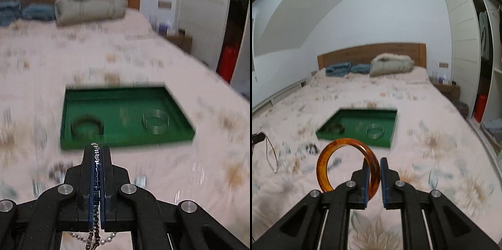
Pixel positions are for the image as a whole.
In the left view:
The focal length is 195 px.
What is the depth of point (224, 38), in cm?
130.8
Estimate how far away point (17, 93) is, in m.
0.575
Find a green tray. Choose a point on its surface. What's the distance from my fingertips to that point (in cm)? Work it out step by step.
Where the fingertips would meet: at (96, 150), depth ≈ 13.1 cm
Green tray: at (155, 141), depth ≈ 39.2 cm
Forward = object depth - fingertip depth = 39.2 - 13.1 = 26.1 cm
Right of the fingertips ≈ 12.5 cm
Down from the fingertips ≈ 5.5 cm
Straight-line distance = sqrt(forward^2 + right^2 + down^2) = sqrt(26.1^2 + 12.5^2 + 5.5^2) = 29.5 cm
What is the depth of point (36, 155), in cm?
37.2
